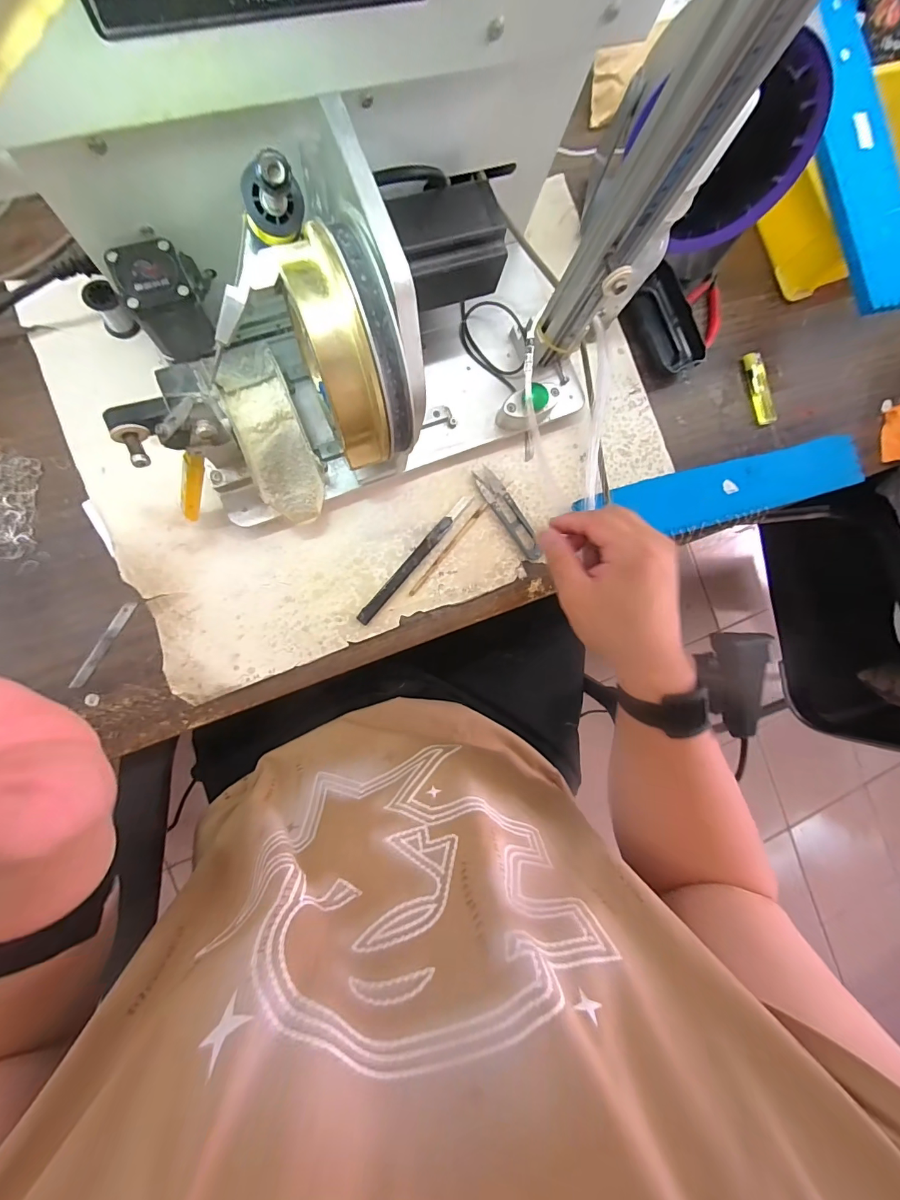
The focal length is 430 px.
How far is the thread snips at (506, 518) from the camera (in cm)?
41.8
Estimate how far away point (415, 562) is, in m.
0.40
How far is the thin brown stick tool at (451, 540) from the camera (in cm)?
40.7
